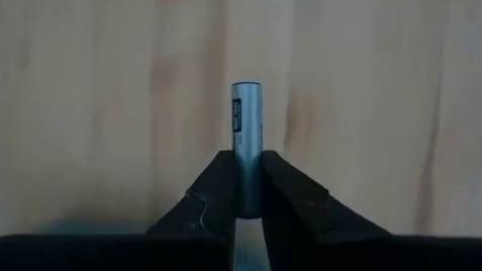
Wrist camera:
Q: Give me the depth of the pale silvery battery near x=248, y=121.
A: 0.105 metres
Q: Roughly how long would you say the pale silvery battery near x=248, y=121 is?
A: 0.042 metres
